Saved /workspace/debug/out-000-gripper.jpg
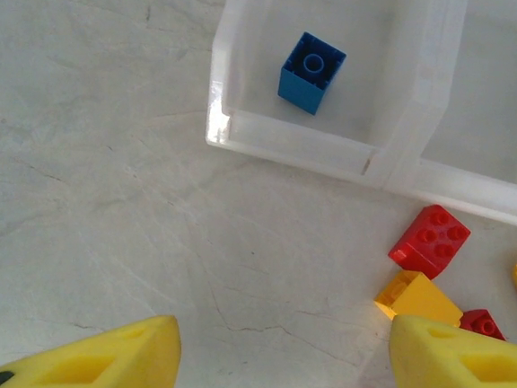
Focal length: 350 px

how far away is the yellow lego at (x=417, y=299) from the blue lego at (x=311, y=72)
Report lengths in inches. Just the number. 6.3
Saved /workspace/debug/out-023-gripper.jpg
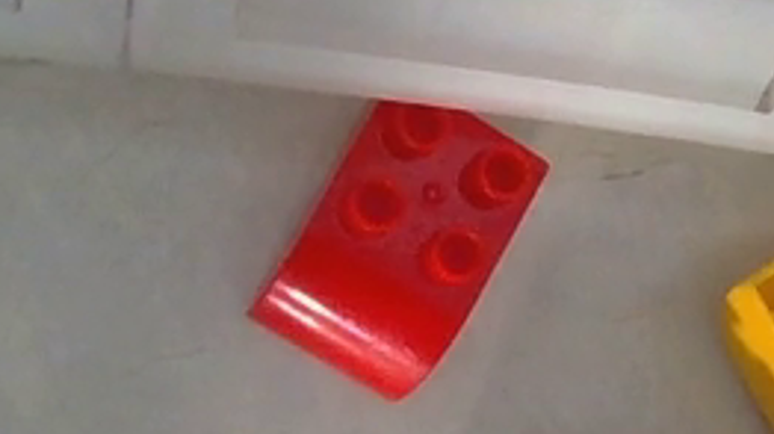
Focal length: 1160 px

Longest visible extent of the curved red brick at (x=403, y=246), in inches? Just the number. 1.9
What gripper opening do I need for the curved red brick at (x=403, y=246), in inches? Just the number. 1.3
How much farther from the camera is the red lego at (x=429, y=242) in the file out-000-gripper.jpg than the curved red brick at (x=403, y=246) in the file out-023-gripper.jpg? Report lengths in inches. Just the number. 1.7
